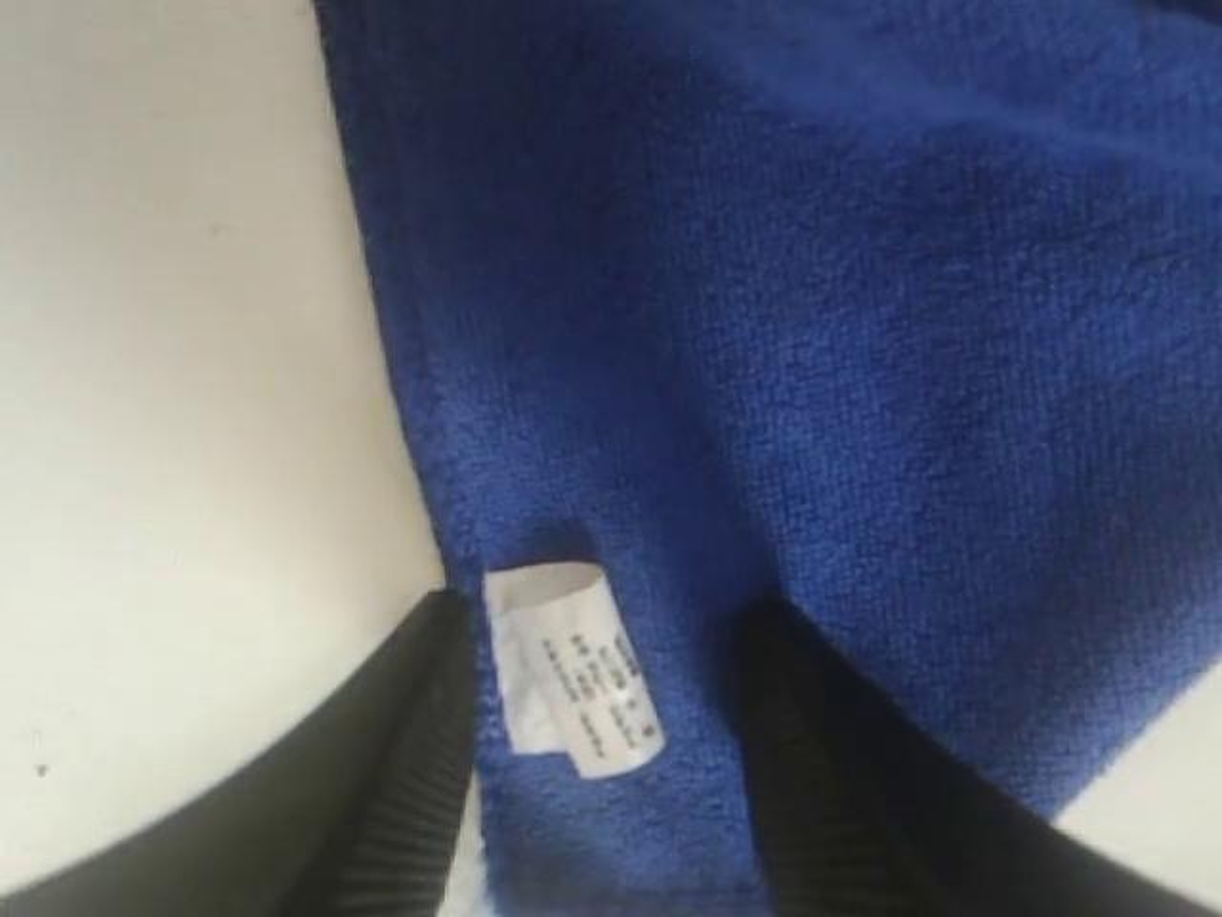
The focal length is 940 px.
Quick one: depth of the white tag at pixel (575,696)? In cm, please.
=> 11.7 centimetres
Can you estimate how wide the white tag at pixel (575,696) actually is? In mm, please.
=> 18 millimetres
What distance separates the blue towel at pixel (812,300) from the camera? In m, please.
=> 0.113 metres
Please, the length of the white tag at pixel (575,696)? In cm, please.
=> 2.7 centimetres
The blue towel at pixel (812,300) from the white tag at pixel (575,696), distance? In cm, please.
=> 5.6 centimetres
